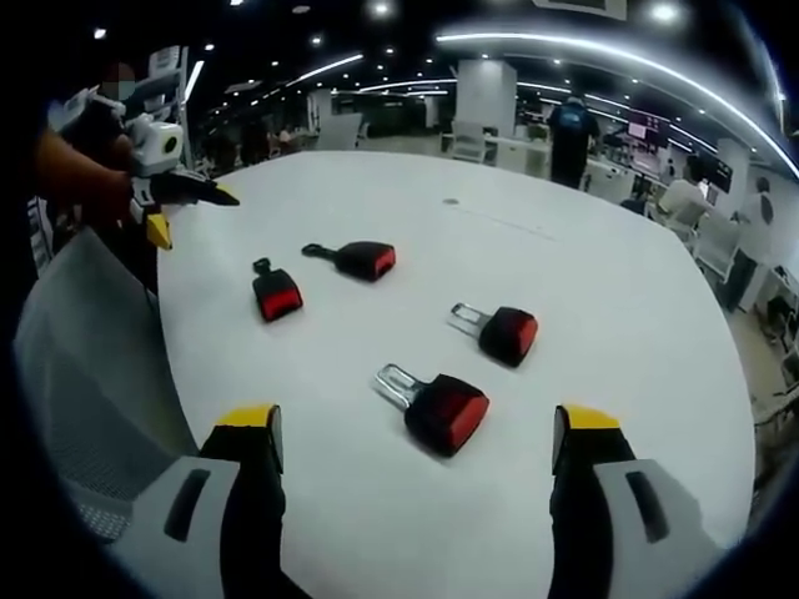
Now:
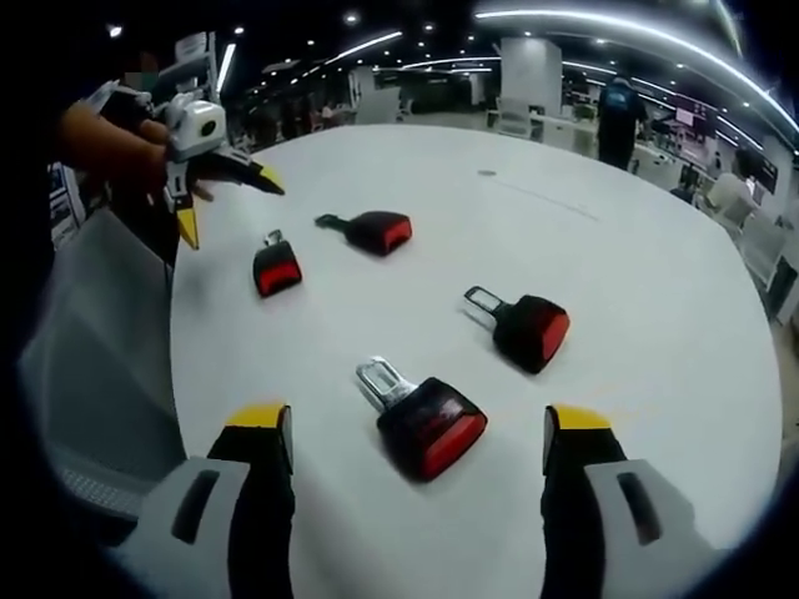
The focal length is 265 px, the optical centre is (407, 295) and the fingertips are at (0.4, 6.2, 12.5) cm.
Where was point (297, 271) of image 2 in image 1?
[299, 297]
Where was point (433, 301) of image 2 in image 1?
[423, 318]
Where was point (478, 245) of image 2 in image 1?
[453, 268]
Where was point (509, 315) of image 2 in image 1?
[490, 324]
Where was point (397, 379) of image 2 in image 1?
[411, 379]
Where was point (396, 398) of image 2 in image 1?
[415, 393]
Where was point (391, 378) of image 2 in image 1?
[405, 378]
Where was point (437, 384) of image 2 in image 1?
[447, 379]
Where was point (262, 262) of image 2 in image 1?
[263, 290]
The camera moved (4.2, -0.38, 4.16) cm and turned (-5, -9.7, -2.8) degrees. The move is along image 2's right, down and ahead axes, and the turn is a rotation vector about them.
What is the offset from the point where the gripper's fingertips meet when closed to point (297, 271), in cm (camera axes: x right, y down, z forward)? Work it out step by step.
Same point in image 1: (299, 297)
Lens distortion: small
Corrected for the turn = (299, 297) rotated by (5, 9.7, 2.8) degrees = (349, 270)
Disparity in x = 349 - 297 = 52 px
Pixels from centre = 349 - 407 = -58 px
Depth = (focal length * move right - pixels from centre * move ahead) / disparity = (265 * 4.2 - (-58) * 4.16) / 52 = (1113 - (-241.28)) / 52 = 1354.28 / 52 = 26.0 cm
Right of the camera ~ -11.5 cm
Down from the camera ~ -2.5 cm
Offset = (right, down, depth) - fingertips = (-11.5, -2.5, 26.0) - (0.4, 6.2, 12.5) = (-11.9, -8.7, 13.5) cm
Would closing now pinch that exact spot? no
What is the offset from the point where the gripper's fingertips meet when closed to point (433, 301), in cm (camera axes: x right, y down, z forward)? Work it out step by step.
Same point in image 1: (423, 318)
Lens distortion: small
Corrected for the turn = (423, 318) rotated by (5, 9.7, 2.8) degrees = (468, 297)
Disparity in x = 468 - 433 = 35 px
Pixels from centre = 468 - 407 = 61 px
Depth = (focal length * move right - pixels from centre * move ahead) / disparity = (265 * 4.2 - 61 * 4.16) / 35 = (1113 - 253.76) / 35 = 859.24 / 35 = 24.5 cm
Right of the camera = (x - centre x) * depth / focal length = (433 - 407) * 24.5 / 265 = 2.4 cm
Down from the camera = (y - centre y) * depth / focal length = (301 - 295) * 24.5 / 265 = 0.6 cm
Offset = (right, down, depth) - fingertips = (2.4, 0.6, 24.5) - (0.4, 6.2, 12.5) = (2.0, -5.6, 12.0) cm
Would closing now pinch that exact spot? no
